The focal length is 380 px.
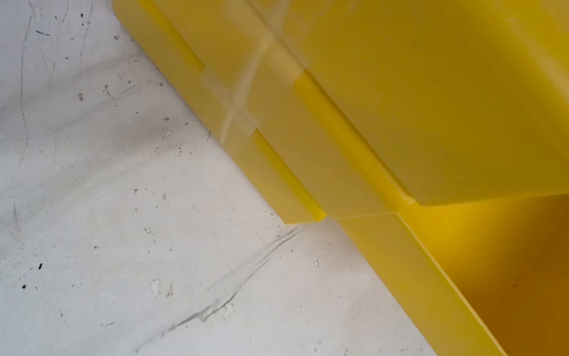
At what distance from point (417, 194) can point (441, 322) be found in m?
0.090

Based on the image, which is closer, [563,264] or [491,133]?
[491,133]

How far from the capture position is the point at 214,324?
0.271 meters

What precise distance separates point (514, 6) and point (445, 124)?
0.033 meters

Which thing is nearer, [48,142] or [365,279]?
[48,142]

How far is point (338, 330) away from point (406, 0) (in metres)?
0.252

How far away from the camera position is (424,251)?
0.174 m

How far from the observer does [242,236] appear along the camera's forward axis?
0.288 meters

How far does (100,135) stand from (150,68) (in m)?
0.063

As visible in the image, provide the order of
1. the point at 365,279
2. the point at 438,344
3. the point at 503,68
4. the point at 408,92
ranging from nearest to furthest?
the point at 503,68 → the point at 408,92 → the point at 438,344 → the point at 365,279

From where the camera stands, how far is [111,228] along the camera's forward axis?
0.256 metres

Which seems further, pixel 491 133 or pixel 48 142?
pixel 48 142

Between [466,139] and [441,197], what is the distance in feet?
0.100

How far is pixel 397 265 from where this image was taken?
0.203m

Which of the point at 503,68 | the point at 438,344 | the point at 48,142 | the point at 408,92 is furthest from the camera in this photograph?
the point at 48,142

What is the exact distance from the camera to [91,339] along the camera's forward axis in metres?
0.242

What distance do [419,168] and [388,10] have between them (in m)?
0.054

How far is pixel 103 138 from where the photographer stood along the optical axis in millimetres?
264

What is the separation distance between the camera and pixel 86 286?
245mm

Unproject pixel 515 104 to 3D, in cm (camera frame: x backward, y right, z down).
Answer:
(-9.8, 5.3, -1.6)

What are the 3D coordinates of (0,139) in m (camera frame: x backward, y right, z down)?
(-0.240, -0.202, -0.025)

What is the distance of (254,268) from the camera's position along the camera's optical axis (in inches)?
11.30

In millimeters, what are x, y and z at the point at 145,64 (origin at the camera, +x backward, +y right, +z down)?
(-282, -110, -84)
